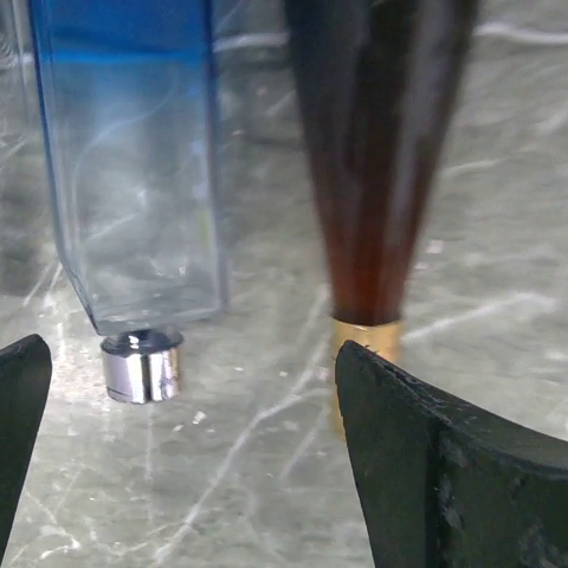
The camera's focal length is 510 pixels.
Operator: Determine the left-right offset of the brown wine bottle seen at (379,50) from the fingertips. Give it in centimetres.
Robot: 6.1 right
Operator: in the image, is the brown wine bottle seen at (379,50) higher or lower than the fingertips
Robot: higher
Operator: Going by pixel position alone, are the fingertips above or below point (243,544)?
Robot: above
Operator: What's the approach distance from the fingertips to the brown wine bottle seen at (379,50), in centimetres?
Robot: 8.9
